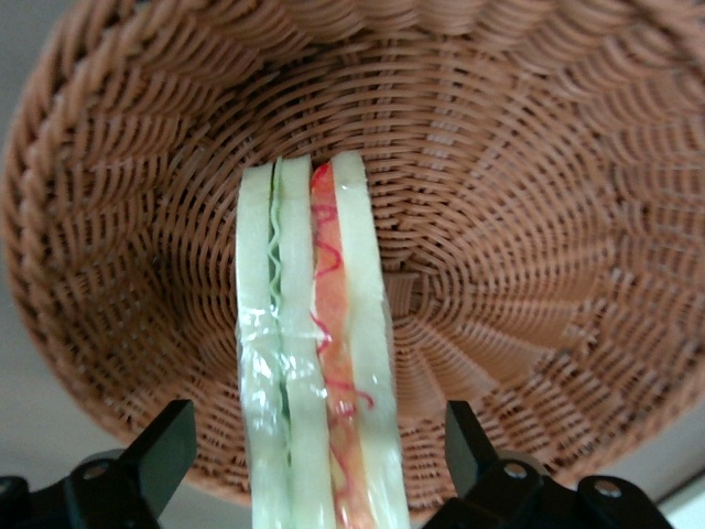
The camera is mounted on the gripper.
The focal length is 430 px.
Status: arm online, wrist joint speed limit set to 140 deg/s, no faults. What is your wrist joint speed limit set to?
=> 140 deg/s
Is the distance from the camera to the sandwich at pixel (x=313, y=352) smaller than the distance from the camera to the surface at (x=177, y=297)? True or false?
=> true
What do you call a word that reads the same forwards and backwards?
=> A palindrome
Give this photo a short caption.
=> Sandwich in a wicker basket
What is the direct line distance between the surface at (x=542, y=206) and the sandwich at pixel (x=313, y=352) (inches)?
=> approximately 4.6in
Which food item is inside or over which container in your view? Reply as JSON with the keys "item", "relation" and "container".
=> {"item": "sandwich", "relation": "in or over", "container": "woven basket"}
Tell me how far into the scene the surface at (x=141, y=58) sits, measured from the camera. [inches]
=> approximately 4.8in
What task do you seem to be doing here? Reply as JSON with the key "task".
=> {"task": "picking up a sandwich from a basket or placing it there"}
